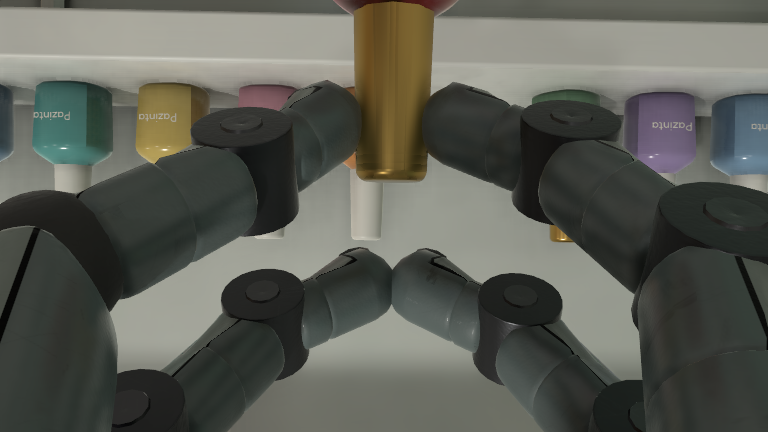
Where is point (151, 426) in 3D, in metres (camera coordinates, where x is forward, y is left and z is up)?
(0.098, 0.035, -0.032)

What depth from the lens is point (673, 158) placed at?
289 mm

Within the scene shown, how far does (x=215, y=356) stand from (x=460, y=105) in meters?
0.061

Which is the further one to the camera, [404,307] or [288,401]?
[288,401]

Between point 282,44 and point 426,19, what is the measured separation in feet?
0.456

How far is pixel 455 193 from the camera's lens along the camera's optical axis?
350mm

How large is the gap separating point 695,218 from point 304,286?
2.94 inches

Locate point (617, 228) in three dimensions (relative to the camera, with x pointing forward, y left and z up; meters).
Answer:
(0.087, -0.031, -0.002)

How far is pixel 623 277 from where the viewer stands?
0.290 feet

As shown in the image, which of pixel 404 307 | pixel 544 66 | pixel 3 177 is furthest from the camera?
pixel 3 177

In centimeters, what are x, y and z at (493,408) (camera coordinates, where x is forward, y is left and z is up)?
(34.9, -5.9, -10.3)

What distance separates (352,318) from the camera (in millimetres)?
132

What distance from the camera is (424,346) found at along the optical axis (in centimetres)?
34.8

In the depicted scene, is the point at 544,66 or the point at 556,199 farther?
the point at 544,66

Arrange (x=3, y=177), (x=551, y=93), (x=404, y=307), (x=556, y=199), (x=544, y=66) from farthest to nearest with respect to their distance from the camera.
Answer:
(x=3, y=177)
(x=551, y=93)
(x=544, y=66)
(x=404, y=307)
(x=556, y=199)

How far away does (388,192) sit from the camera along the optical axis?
0.349 m

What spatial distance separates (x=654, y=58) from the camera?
252 millimetres

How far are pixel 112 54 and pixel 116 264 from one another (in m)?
0.190

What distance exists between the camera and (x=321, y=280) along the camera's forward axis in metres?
0.131

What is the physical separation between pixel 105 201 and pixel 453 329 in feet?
0.234

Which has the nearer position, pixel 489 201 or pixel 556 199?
pixel 556 199

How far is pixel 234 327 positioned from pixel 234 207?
3.1cm

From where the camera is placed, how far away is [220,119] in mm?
106
